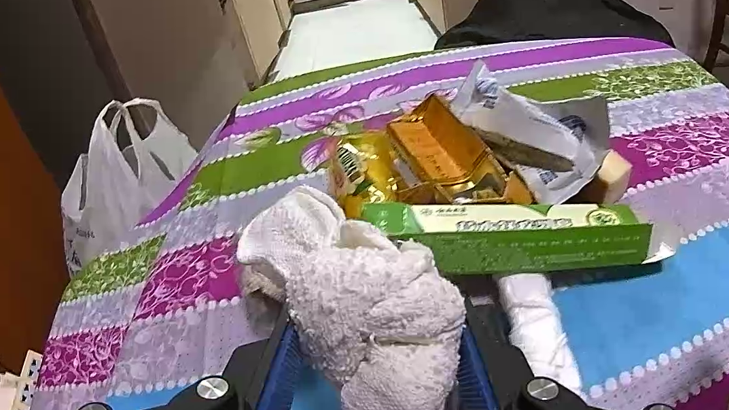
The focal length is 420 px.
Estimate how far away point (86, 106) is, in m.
0.677
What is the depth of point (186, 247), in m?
0.303
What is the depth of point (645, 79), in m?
0.363
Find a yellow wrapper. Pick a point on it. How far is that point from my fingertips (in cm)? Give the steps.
Where the fingertips would meet: at (376, 309), depth ≈ 13.1 cm
Yellow wrapper: at (365, 175), depth ≈ 25.6 cm
Ahead = object depth − fingertip depth = 25.6 − 13.1 = 12.5 cm
Right of the fingertips ≈ -0.6 cm
Down from the fingertips ≈ -5.0 cm
Straight-line distance = √(ahead² + right² + down²) = √(12.5² + (-0.6)² + (-5.0)²) = 13.5 cm
